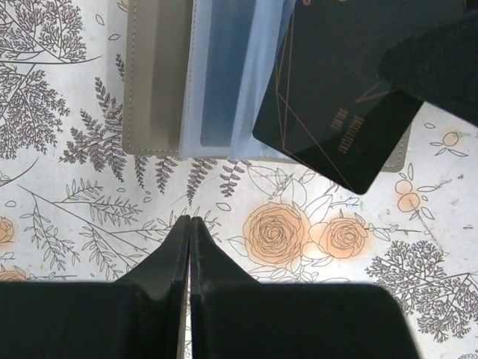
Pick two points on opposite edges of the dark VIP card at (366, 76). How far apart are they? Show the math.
Physical size: about 5.1 cm
Endpoints: (285, 39), (421, 102)
Size in pixels = sqrt((421 - 285)^2 + (102 - 39)^2) = 150 px
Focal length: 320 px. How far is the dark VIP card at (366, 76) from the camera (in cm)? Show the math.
Depth = focal length * physical size / size in pixels = 320 * 5.1 / 150 = 10.9 cm
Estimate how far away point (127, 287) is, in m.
0.03
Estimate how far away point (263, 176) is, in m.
0.19
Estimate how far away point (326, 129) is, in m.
0.12
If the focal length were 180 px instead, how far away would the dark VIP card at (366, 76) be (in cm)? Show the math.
Depth = focal length * physical size / size in pixels = 180 * 5.1 / 150 = 6.1 cm
